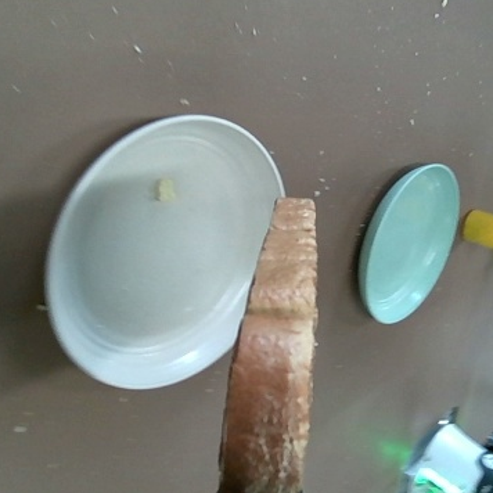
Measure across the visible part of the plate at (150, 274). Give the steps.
Physical span ≈ 18.9 cm
Edges: (111, 384), (200, 115)
Span in pixels = √((200 − 111)² + (384 − 115)²) = 283 px
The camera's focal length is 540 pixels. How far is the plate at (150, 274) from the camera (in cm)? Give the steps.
Depth = focal length × physical span ÷ span in pixels = 540 × 18.9 ÷ 283 = 36.1 cm
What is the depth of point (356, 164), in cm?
53.1
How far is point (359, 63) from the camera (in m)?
0.479
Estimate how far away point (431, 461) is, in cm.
101.2
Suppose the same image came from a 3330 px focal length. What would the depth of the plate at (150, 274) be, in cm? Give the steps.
Depth = focal length × physical span ÷ span in pixels = 3330 × 18.9 ÷ 283 = 222.4 cm
